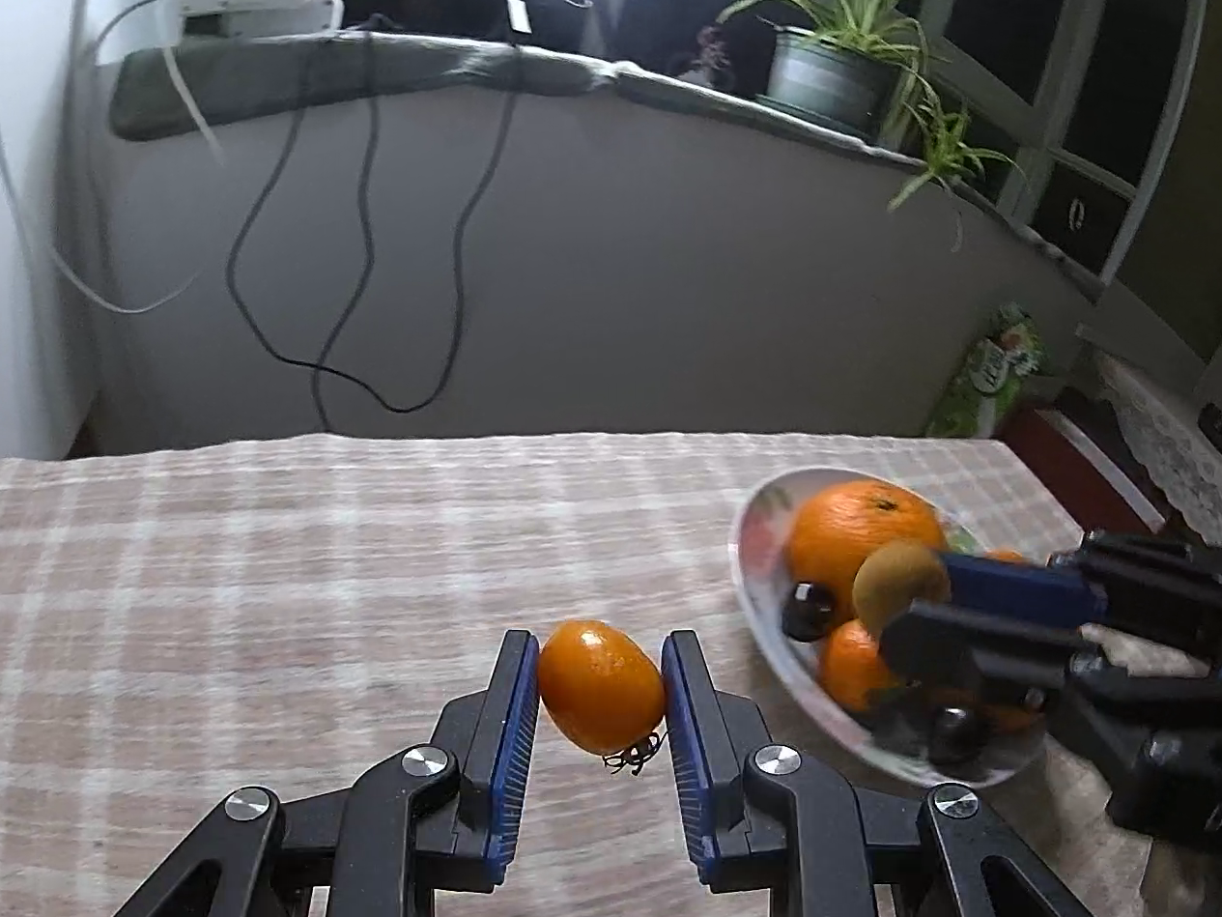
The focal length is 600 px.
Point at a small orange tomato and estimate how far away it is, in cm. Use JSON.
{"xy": [601, 697], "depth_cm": 10.9}
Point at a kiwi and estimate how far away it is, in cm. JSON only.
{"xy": [898, 581], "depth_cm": 12.6}
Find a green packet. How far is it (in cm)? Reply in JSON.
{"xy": [995, 371], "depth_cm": 79.7}
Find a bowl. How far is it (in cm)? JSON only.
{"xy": [753, 588], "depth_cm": 22.5}
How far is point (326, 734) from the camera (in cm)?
17.0
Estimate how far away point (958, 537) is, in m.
0.284
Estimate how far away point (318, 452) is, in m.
0.265
